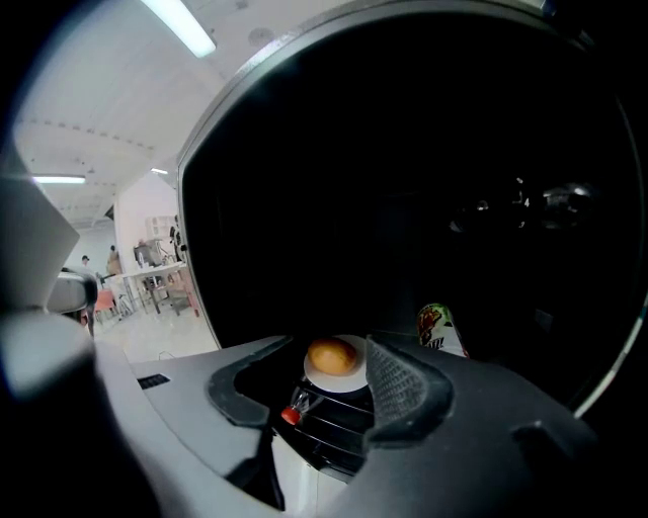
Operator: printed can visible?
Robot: yes
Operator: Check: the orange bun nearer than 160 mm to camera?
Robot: no
